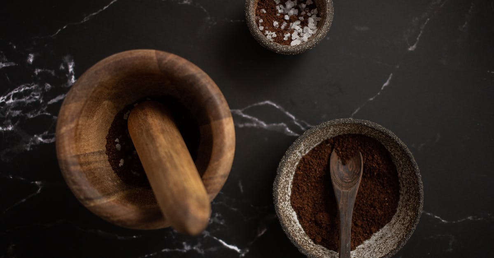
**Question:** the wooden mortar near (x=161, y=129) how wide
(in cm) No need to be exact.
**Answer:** roughly 12 cm

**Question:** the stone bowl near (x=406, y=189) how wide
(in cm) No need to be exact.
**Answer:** roughly 11 cm

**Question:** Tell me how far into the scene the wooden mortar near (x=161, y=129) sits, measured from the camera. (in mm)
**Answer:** roughly 335 mm

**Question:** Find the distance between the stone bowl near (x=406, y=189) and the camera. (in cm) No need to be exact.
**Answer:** roughly 40 cm

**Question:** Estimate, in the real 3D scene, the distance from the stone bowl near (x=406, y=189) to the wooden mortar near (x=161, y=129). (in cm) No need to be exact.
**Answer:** roughly 20 cm

